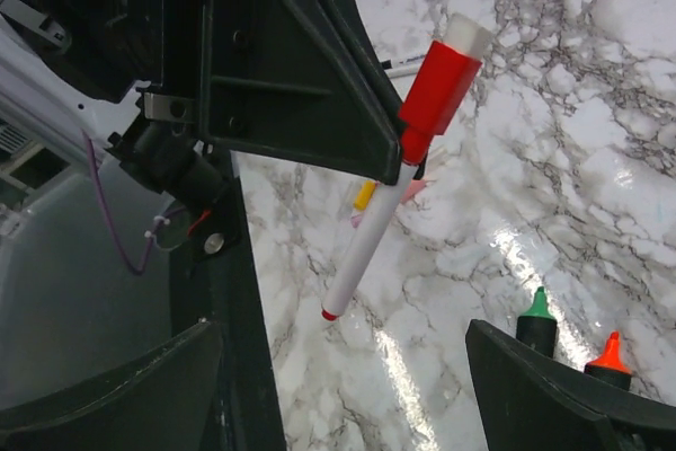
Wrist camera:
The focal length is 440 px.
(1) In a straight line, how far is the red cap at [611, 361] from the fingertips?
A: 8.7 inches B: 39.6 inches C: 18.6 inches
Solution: A: 8.7 inches
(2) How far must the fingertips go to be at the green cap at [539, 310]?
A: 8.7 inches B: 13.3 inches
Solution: A: 8.7 inches
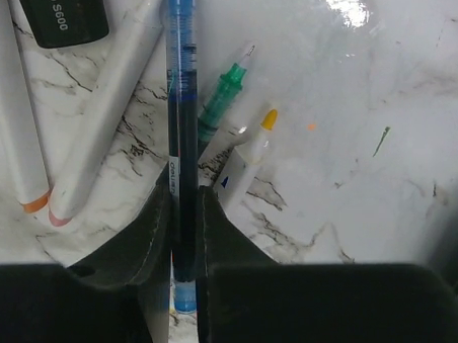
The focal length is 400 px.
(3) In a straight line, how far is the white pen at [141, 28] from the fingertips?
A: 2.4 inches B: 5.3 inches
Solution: A: 2.4 inches
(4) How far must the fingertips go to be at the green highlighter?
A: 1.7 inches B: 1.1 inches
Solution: A: 1.7 inches
